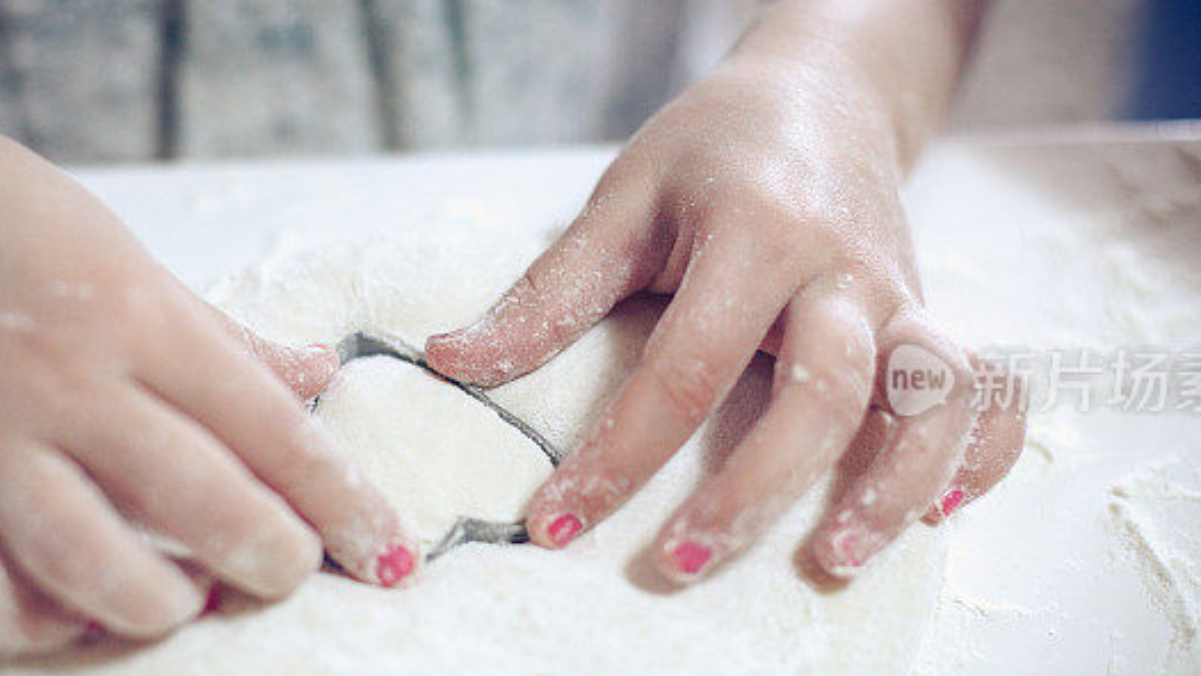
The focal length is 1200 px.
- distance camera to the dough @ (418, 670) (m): 0.25
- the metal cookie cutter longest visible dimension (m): 0.06
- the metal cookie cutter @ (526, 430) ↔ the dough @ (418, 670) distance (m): 0.07
